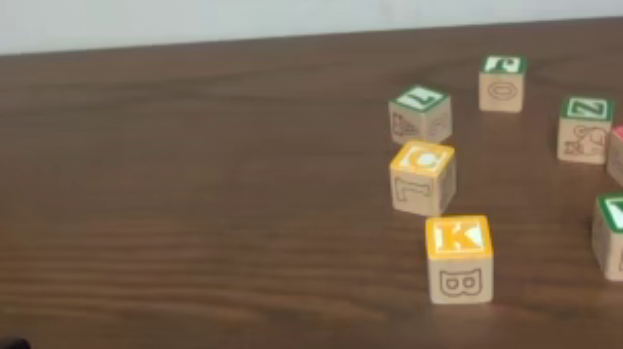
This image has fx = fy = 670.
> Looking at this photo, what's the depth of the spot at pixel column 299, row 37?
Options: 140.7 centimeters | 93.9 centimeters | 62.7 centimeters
62.7 centimeters
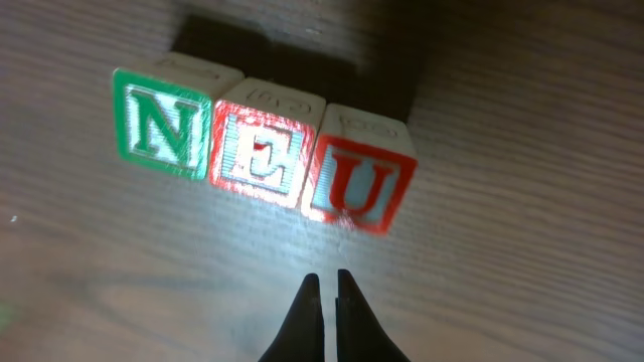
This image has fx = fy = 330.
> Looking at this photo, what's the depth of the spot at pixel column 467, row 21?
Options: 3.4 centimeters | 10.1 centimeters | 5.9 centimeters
10.1 centimeters
